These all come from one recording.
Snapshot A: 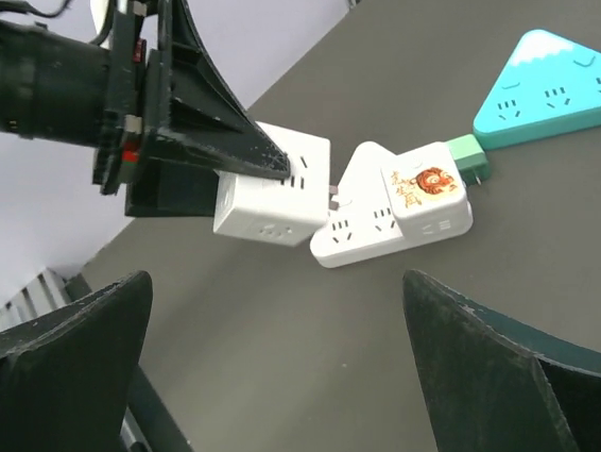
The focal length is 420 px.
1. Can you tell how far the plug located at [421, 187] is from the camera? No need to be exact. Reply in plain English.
33 centimeters, roughly.
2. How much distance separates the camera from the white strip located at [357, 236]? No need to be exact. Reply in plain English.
About 40 centimeters from the camera.
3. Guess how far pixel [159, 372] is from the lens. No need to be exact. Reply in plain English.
About 43 centimeters from the camera.
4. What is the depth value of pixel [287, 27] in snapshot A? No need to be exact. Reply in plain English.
The depth is 74 centimeters.
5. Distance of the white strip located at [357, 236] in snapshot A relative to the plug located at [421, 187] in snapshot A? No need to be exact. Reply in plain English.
About 9 centimeters.
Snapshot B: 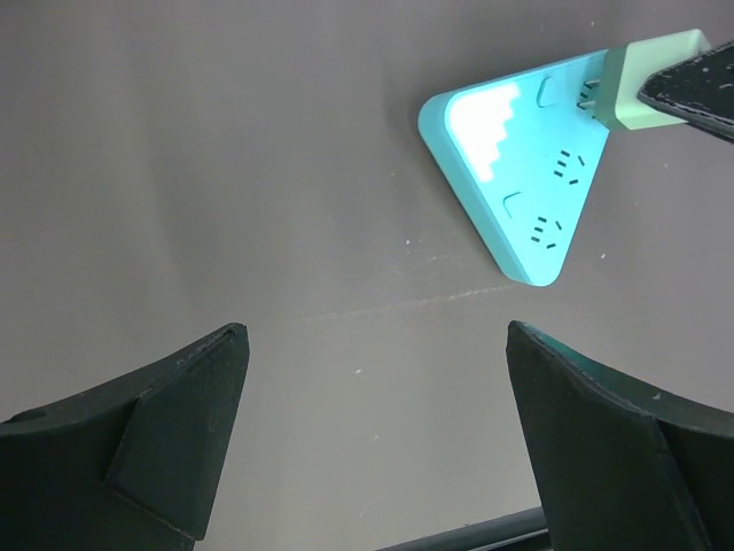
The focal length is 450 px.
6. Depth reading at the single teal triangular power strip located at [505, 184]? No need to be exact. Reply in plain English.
The camera is 26 centimeters from the single teal triangular power strip located at [505, 184].
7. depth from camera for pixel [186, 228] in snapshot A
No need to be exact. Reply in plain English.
That's 56 centimeters.
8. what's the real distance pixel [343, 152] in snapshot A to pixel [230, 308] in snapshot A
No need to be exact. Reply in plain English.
23 centimeters or so.
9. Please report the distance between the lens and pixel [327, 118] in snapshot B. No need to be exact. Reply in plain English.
I'd estimate 27 centimeters.
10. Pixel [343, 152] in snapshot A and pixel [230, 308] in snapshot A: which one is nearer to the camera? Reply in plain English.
It's pixel [230, 308] in snapshot A.
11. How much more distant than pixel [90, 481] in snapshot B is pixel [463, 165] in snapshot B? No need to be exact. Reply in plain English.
I'd say 19 centimeters.
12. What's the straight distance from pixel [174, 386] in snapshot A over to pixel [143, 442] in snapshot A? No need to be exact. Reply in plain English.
It's about 6 centimeters.
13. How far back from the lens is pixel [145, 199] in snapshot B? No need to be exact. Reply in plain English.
I'd estimate 26 centimeters.
